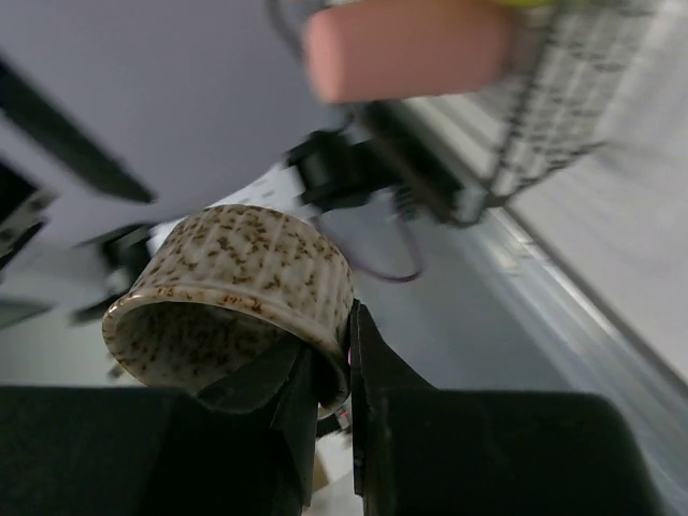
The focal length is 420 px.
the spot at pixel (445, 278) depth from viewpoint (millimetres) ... 596
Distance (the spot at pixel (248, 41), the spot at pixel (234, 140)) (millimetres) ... 177
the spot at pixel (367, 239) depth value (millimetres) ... 863
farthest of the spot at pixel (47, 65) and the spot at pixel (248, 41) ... spot at pixel (248, 41)
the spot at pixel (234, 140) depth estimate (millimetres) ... 761
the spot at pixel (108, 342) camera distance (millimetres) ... 121
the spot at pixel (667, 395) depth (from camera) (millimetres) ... 315
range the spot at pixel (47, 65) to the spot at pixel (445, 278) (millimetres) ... 609
